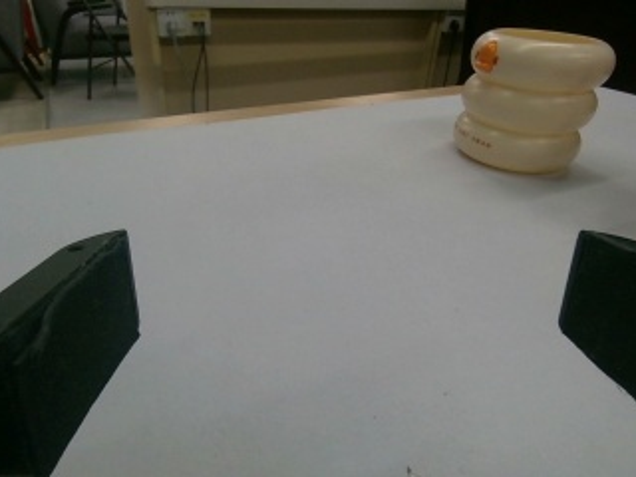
Kindly provide the distance between the point at (446, 432) and the point at (181, 100).
A: 1.551 m B: 0.722 m
-> A
From where this photo was taken, how far away is the point at (181, 100)?
A: 1.013 m B: 1.503 m
-> B
How far off is the point at (615, 368) from whoever took this picture?
A: 0.127 m B: 0.085 m C: 0.058 m
-> B
Which is the closer of the two, the point at (277, 426) or the point at (279, 110)?
A: the point at (277, 426) B: the point at (279, 110)
-> A
